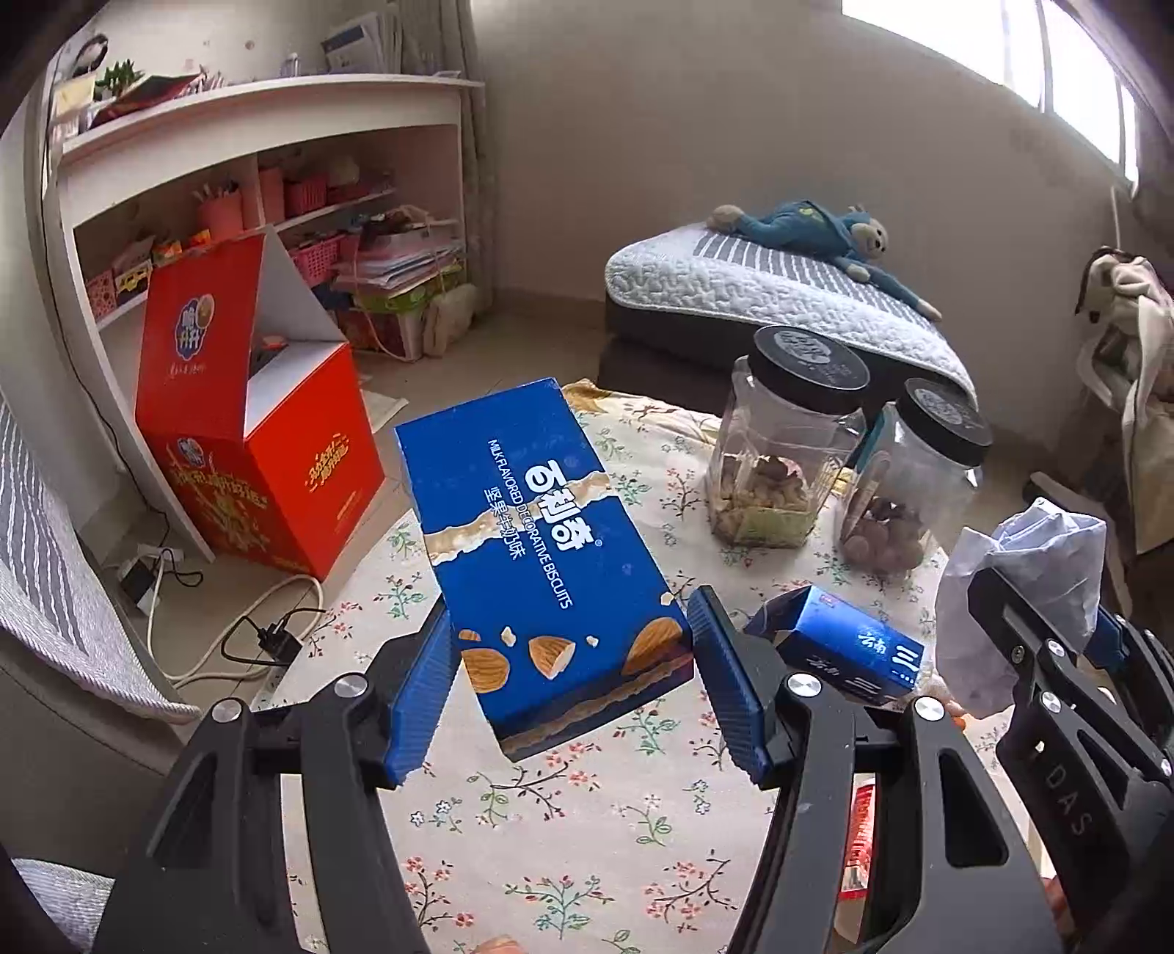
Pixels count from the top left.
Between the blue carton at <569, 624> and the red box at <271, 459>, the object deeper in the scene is the red box.
